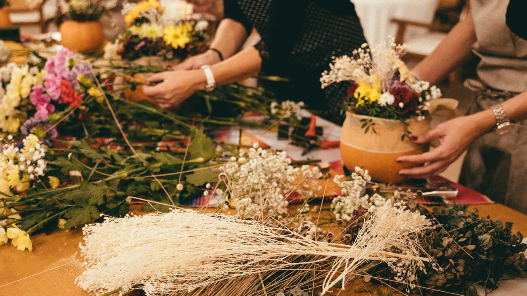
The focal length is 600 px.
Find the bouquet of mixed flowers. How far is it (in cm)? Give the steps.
Pixel: (381, 83)
Edges: (331, 63), (436, 97)
Apparent span = √((436 − 331)² + (97 − 63)²) = 110 px
Real span ≈ 22.7 cm
Depth = focal length × real span / apparent span = 600 × 22.7 / 110 = 123.8 cm
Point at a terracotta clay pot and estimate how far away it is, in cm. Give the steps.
Pixel: (379, 145)
Edges: (340, 144), (427, 145)
Apparent span = √((427 − 340)² + (145 − 144)²) = 87 px
Real span ≈ 18.2 cm
Depth = focal length × real span / apparent span = 600 × 18.2 / 87 = 125.5 cm
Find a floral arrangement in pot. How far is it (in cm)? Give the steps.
Pixel: (379, 109)
Edges: (376, 47), (385, 180)
Apparent span = √((385 − 376)² + (180 − 47)²) = 133 px
Real span ≈ 27.5 cm
Depth = focal length × real span / apparent span = 600 × 27.5 / 133 = 124.1 cm
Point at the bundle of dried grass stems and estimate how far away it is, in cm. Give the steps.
Pixel: (222, 272)
Edges: (82, 288), (426, 226)
Apparent span = √((426 − 82)² + (288 − 226)²) = 350 px
Real span ≈ 56.0 cm
Depth = focal length × real span / apparent span = 600 × 56.0 / 350 = 96.0 cm
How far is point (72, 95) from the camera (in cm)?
154.0
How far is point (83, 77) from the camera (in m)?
1.558
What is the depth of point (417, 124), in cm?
123.2
